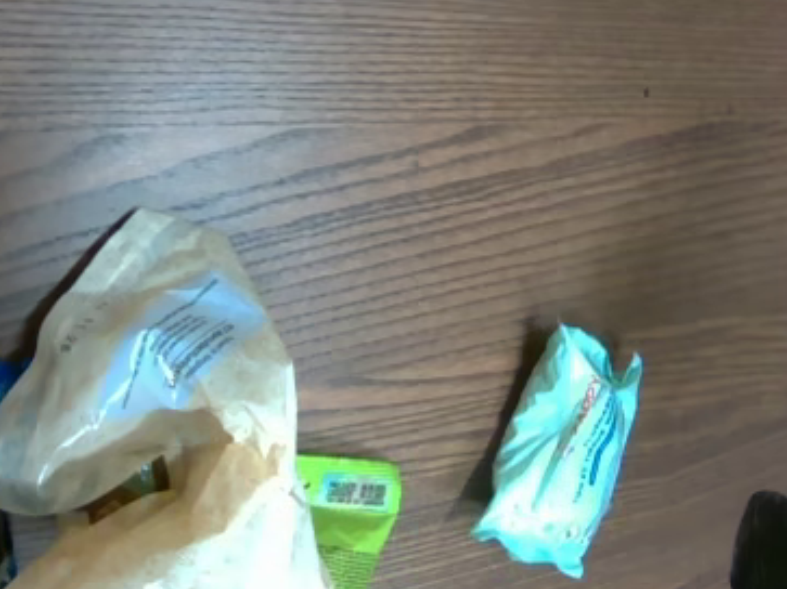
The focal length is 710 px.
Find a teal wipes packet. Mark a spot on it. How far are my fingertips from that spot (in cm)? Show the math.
Where the fingertips would meet: pixel (344, 530), depth ~ 9.5 cm
Teal wipes packet: pixel (558, 460), depth ~ 35.0 cm
Ahead = object depth - fingertip depth = 35.0 - 9.5 = 25.5 cm
Right of the fingertips ~ 10.4 cm
Down from the fingertips ~ 5.5 cm
Total distance = sqrt(ahead**2 + right**2 + down**2) = sqrt(25.5**2 + 10.4**2 + 5.5**2) = 28.1 cm
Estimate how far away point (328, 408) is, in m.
0.339
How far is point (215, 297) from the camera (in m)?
0.262
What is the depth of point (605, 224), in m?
0.394
